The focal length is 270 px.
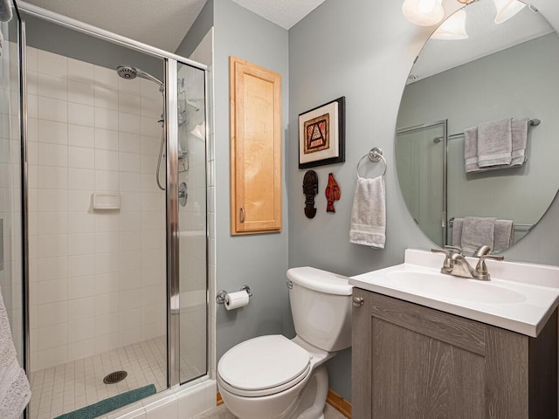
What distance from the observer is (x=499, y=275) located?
3.34 feet

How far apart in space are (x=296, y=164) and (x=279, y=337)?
3.60 feet

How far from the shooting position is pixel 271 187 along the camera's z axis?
6.08ft

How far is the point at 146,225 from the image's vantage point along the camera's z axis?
233cm

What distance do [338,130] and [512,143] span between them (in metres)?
0.79

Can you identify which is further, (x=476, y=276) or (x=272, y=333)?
(x=272, y=333)

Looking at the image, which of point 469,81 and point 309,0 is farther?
point 309,0

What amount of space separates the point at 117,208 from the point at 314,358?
6.06ft

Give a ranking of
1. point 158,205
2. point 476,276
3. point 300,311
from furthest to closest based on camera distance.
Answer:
point 158,205, point 300,311, point 476,276

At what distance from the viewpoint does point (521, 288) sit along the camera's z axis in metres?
0.92

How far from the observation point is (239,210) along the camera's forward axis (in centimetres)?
171

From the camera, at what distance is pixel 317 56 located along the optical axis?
5.67ft

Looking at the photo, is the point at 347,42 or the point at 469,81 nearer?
the point at 469,81

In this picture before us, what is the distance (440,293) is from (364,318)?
1.11ft

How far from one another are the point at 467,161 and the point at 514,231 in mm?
312

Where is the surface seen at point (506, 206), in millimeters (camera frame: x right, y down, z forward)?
(845, -11, 1015)

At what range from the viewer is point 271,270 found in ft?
6.18

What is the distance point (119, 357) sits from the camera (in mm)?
2098

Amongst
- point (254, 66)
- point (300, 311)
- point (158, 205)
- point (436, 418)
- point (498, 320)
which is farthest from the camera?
point (158, 205)

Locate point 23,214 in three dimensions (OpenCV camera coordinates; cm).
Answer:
(-111, 2, 118)

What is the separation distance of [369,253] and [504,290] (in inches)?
23.5

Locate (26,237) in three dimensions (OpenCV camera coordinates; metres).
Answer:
(-1.13, 0.13, 1.22)

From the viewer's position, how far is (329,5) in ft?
5.37
